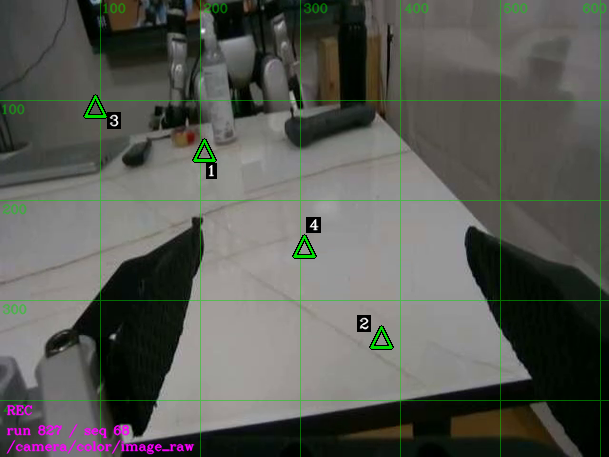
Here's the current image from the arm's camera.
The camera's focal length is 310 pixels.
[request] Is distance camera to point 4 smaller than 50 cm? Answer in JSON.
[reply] {"estimate": true}
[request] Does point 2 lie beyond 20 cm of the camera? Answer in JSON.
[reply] {"estimate": true}
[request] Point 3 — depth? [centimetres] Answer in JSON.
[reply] {"estimate_cm": 234.0}
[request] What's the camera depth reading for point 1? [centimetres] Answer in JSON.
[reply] {"estimate_cm": 71.1}
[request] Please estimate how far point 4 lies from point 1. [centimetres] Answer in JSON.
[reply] {"estimate_cm": 42.1}
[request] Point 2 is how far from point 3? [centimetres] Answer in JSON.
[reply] {"estimate_cm": 277.1}
